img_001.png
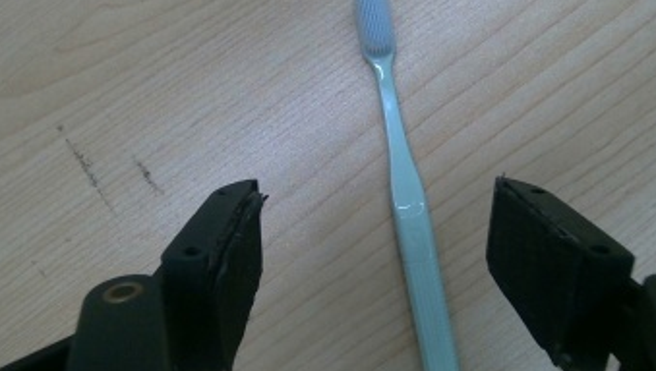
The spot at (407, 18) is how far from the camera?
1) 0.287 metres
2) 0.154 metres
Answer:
2
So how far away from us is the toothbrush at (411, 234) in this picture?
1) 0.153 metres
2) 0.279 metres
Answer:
1
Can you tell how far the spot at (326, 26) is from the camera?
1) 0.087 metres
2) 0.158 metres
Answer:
2
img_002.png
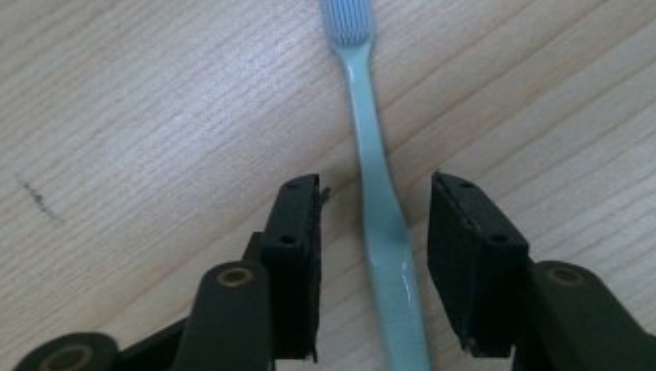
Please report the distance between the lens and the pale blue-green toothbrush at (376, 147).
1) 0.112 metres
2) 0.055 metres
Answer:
1
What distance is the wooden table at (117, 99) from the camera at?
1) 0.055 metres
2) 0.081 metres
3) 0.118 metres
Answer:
3
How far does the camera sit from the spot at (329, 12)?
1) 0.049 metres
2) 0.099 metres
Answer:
2
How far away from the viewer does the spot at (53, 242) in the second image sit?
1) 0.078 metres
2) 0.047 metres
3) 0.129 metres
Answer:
3
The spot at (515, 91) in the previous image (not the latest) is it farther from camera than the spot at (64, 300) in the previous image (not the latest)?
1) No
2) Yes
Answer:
1
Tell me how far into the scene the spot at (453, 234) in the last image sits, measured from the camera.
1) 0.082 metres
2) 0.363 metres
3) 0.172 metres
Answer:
1
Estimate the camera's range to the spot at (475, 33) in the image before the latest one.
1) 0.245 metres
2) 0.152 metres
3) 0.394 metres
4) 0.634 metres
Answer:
2
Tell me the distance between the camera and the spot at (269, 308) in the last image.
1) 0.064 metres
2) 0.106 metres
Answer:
1
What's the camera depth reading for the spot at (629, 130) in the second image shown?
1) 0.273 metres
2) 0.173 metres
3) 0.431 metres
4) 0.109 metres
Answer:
4
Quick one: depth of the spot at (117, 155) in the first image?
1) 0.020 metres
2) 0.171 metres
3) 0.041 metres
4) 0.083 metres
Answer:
2
